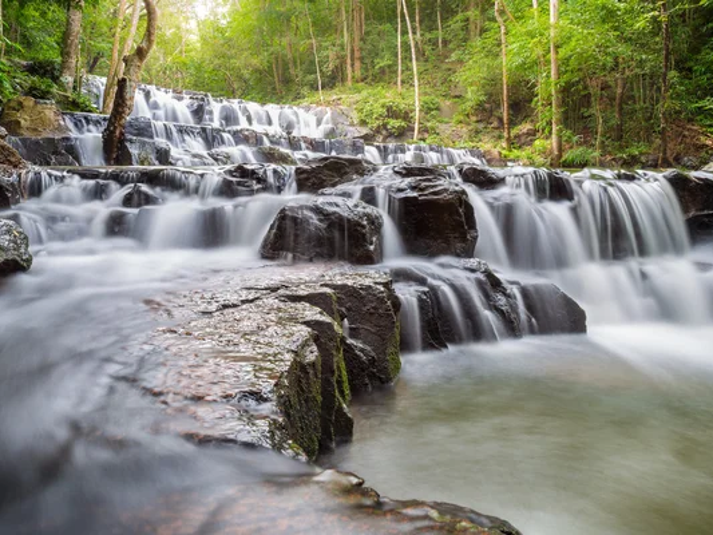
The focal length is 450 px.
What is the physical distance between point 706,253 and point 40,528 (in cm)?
900

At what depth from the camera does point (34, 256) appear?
4.66 meters

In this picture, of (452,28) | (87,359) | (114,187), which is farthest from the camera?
(452,28)

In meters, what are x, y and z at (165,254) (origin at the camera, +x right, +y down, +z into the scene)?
(-2.24, -0.15, 5.22)

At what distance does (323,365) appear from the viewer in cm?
246

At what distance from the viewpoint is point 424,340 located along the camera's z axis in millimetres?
4052

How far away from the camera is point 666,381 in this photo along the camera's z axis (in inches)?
143

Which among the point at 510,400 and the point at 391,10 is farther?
the point at 391,10

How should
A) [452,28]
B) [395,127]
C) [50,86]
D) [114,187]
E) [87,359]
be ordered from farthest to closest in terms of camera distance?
[452,28], [395,127], [50,86], [114,187], [87,359]

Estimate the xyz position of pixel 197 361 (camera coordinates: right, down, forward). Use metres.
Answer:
(-0.68, 0.40, 1.90)

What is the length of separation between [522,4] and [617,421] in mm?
19616

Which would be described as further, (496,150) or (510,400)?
(496,150)

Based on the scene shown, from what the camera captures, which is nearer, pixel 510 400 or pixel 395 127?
pixel 510 400

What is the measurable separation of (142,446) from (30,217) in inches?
211

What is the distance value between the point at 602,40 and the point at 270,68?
24368mm

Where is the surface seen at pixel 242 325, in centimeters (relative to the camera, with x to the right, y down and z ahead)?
(-60, 31, 238)

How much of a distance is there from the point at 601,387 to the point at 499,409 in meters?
0.99

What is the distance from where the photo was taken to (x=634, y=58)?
12734 millimetres

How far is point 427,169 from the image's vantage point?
6.84 m

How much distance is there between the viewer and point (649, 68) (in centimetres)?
1296

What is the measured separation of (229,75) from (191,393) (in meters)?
32.3

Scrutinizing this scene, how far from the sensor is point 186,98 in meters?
17.6

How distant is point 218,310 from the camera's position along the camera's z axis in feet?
8.84
